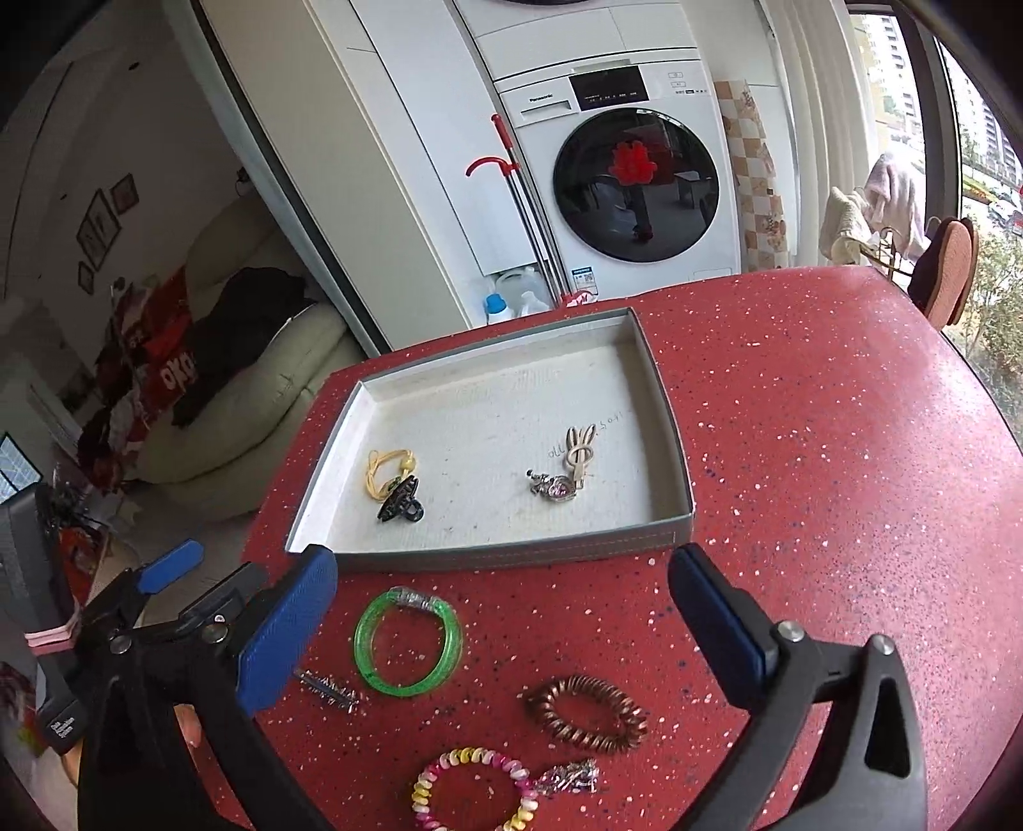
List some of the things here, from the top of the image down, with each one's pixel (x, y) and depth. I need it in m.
white washing machine: [626, 156], 0.847 m
white shallow box: [474, 419], 0.342 m
beige bunny hair clip: [579, 453], 0.269 m
beige sofa: [222, 465], 0.987 m
yellow hair tie: [408, 465], 0.318 m
silver hair clip: [557, 488], 0.256 m
black hair claw clip: [401, 501], 0.284 m
green bracelet: [406, 597], 0.232 m
silver hair clip: [406, 597], 0.232 m
silver hair clip: [347, 699], 0.200 m
brown coil hair tie: [541, 702], 0.162 m

